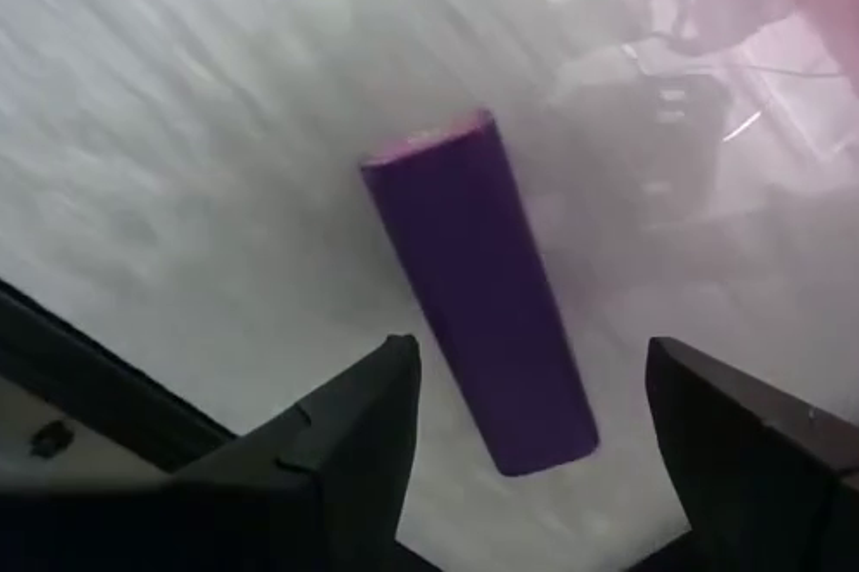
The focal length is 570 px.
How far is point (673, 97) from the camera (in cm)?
11.1
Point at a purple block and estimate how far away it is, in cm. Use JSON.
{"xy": [483, 296], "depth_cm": 10.8}
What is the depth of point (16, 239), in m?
0.116
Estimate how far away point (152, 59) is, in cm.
10.2
